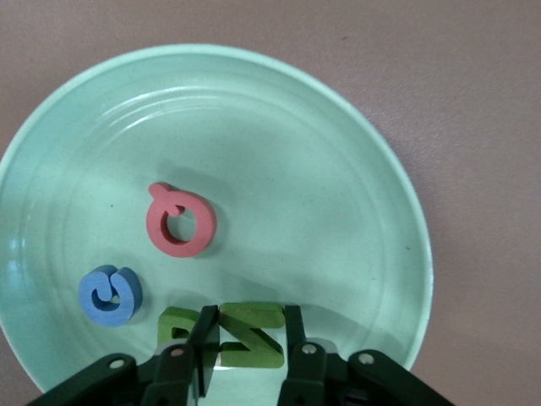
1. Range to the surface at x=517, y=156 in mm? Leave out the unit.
142
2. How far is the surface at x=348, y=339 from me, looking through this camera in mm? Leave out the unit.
158
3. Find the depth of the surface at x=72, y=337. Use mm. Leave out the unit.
170
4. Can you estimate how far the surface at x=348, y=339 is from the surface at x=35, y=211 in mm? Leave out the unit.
163
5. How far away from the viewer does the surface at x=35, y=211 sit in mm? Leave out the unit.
155
